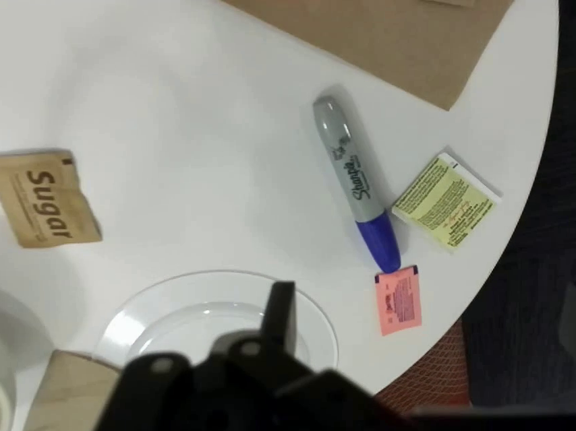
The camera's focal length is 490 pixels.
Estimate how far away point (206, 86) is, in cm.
28.7
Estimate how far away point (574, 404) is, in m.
1.834
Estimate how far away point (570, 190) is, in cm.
131.5
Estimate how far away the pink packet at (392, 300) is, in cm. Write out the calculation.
Real size ≈ 3.7 cm
Edges: (376, 303), (420, 297)
Apparent size = √((420 - 376)² + (303 - 297)²) = 44 px
Distance from the camera = focal length · real size / apparent size = 490 · 3.7 / 44 = 41.2 cm
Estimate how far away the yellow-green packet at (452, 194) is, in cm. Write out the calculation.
Real size ≈ 5.4 cm
Edges: (423, 229), (471, 173)
Apparent size = √((471 - 423)² + (229 - 173)²) = 74 px
Distance from the camera = focal length · real size / apparent size = 490 · 5.4 / 74 = 35.8 cm
